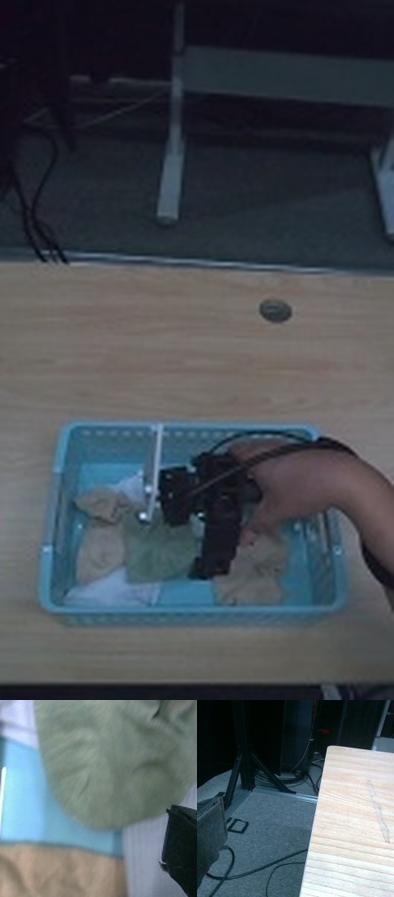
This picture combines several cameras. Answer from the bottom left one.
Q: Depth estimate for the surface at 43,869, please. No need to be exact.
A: Looks like 16 centimetres.
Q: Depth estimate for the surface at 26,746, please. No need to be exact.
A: Looks like 15 centimetres.
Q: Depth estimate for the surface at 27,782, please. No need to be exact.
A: Looks like 15 centimetres.
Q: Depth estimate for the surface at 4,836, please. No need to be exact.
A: Looks like 16 centimetres.
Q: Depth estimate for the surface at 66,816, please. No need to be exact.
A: Looks like 16 centimetres.
